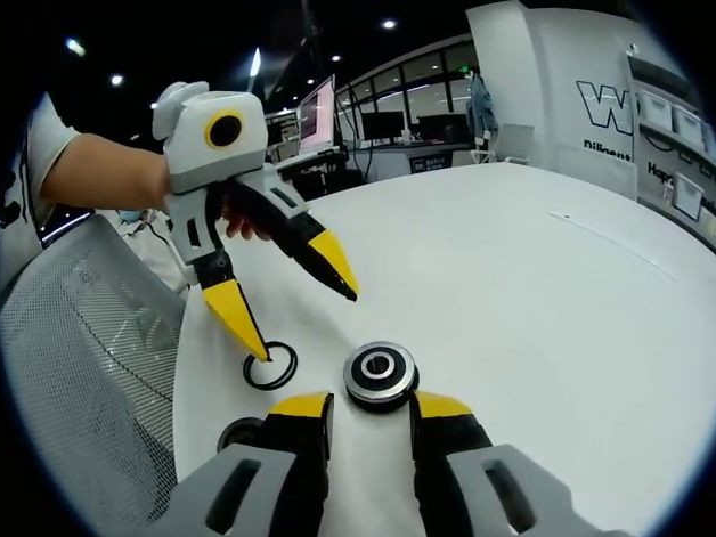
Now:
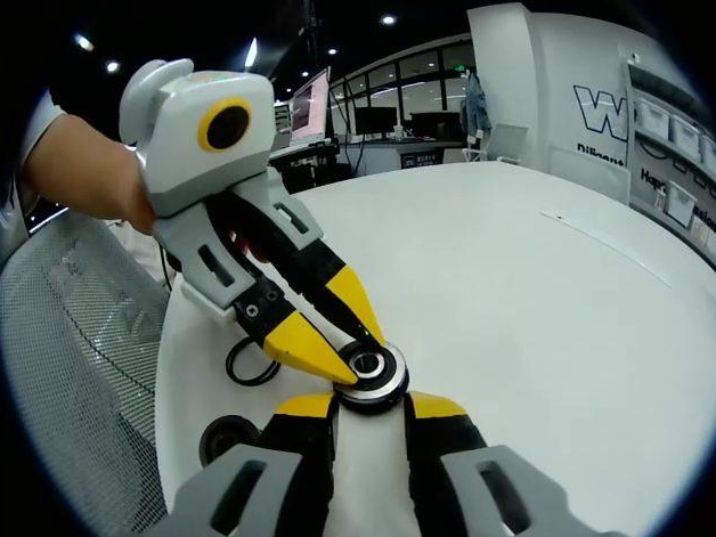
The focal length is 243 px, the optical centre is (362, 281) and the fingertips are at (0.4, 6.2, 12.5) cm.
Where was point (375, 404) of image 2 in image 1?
[384, 403]
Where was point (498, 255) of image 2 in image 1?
[506, 258]
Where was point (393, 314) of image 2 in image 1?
[404, 317]
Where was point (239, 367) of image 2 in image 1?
[256, 372]
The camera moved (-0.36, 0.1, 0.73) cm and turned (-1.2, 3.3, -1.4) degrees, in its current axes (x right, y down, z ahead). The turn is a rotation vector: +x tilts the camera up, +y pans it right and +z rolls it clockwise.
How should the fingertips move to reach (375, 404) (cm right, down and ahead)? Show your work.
Match in image 1: (384, 403)
Lens distortion: small
With the camera's turn undone = (384, 403) rotated by (1.2, -3.3, 1.4) degrees = (367, 397)
Parallax in x = 367 - 375 = -8 px, too small to triangulate
Estimated depth: about 11.3 cm
Right of the camera: about 0.7 cm
Down from the camera: about 6.3 cm
From the fingertips = (right, down, depth) - fingertips = (0.7, 6.3, 11.3) - (0.4, 6.2, 12.5) = (0.3, 0.1, -1.2) cm
If I closed now, would that point be between the fingertips? yes
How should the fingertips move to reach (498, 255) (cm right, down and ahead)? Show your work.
Match in image 1: (506, 258)
Lens distortion: too large to triangulate
Estimated depth: about 23.5 cm
Right of the camera: about 14.9 cm
Down from the camera: about -2.8 cm
From the fingertips = (right, down, depth) - fingertips = (14.9, -2.8, 23.5) - (0.4, 6.2, 12.5) = (14.5, -9.0, 11.0) cm
If I closed now, would that point be between the fingertips? no
